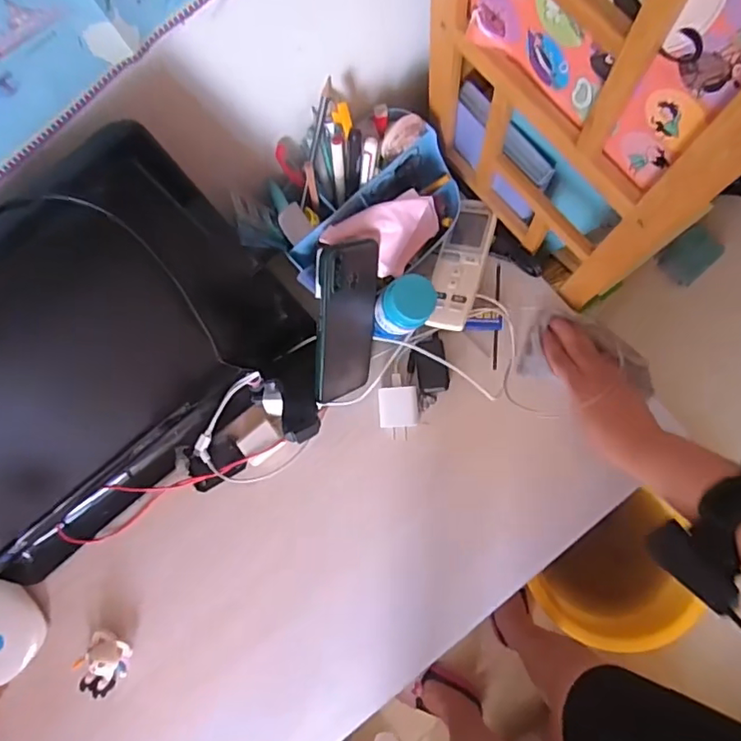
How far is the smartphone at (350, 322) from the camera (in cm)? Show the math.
Edge pixels: (347, 243), (343, 396)
True span parallel to the image plane ~ 15.6 cm
Span in pixels = sqrt((347 - 343)**2 + (396 - 243)**2) = 153 px
Focal length ~ 560 px
Depth = focal length * true span / span in pixels = 560 * 15.6 / 153 = 57.1 cm
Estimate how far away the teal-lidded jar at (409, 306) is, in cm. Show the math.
Edge pixels: (403, 274), (403, 337)
True span parallel to the image plane ~ 6.5 cm
Span in pixels = 337 - 274 = 63 px
Depth = focal length * true span / span in pixels = 560 * 6.5 / 63 = 57.8 cm
